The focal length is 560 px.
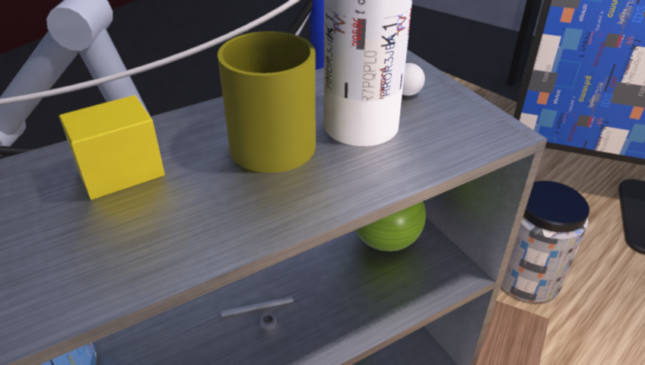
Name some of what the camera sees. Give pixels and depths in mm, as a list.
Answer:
- nut [265,318]: 496 mm
- mug [269,99]: 363 mm
- jar [546,242]: 657 mm

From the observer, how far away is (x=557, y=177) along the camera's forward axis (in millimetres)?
930

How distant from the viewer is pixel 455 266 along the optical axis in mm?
549

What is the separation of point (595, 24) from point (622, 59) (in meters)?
0.061

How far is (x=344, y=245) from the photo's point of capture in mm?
570

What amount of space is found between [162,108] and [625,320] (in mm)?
2509

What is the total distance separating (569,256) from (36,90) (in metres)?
0.697

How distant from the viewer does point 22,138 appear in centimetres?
263.4

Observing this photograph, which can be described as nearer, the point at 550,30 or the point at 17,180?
the point at 17,180

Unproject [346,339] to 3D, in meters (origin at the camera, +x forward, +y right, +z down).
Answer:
(0.483, 0.021, 0.135)

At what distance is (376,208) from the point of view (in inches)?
14.66

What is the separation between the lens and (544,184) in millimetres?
695

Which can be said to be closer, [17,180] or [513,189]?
[17,180]

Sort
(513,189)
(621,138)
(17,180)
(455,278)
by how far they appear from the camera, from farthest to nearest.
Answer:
1. (621,138)
2. (455,278)
3. (513,189)
4. (17,180)

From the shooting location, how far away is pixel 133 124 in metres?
0.364

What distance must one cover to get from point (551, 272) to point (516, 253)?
0.047 metres

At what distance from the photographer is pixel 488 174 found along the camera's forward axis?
19.38 inches

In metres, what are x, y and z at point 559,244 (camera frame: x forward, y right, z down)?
(0.656, 0.277, 0.073)
